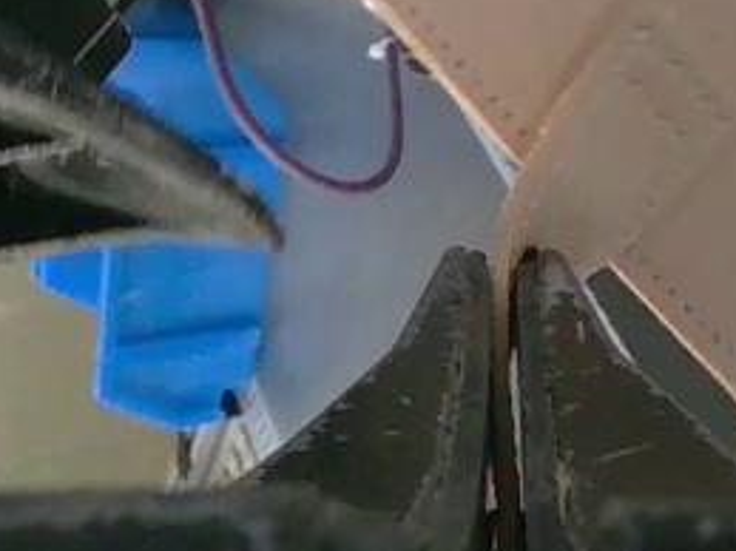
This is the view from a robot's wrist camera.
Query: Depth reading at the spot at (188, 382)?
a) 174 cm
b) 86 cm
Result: b
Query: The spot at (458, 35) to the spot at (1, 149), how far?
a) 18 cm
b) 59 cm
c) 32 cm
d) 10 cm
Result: d
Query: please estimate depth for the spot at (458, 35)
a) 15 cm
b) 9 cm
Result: a
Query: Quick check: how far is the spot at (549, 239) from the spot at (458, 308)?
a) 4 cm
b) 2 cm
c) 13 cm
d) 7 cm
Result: a
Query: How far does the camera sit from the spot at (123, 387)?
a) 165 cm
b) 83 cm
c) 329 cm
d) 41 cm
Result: b
